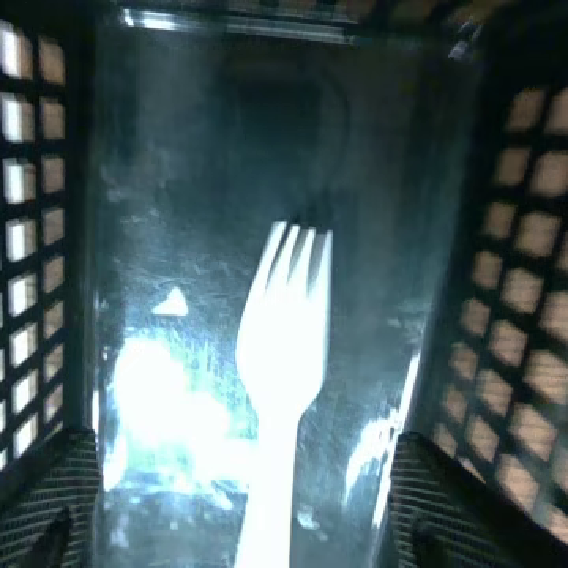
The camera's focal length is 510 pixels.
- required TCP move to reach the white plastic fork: 1.3 cm to the right, 0.1 cm up, 6.1 cm forward.
